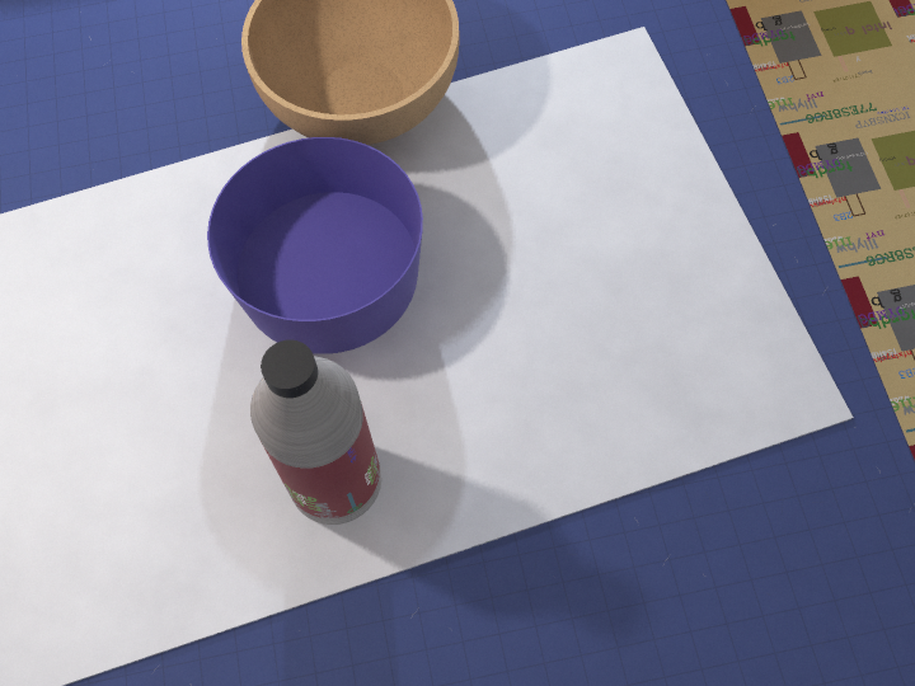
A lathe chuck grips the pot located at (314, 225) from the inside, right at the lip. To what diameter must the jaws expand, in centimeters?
15 centimeters.
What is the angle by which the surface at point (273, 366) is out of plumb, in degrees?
90°.
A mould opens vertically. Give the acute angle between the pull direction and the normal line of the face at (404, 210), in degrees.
83°.
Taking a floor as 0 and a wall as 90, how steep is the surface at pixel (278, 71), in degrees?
52°.
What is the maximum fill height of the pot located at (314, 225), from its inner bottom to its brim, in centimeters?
6 centimeters.
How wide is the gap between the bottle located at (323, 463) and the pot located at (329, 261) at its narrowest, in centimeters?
6 centimeters.
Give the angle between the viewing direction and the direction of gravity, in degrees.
26°.
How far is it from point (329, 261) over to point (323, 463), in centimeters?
23 centimeters.
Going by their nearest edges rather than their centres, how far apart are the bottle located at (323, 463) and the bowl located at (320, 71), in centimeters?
22 centimeters.
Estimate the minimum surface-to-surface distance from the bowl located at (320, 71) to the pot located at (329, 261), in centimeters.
1 centimeter.
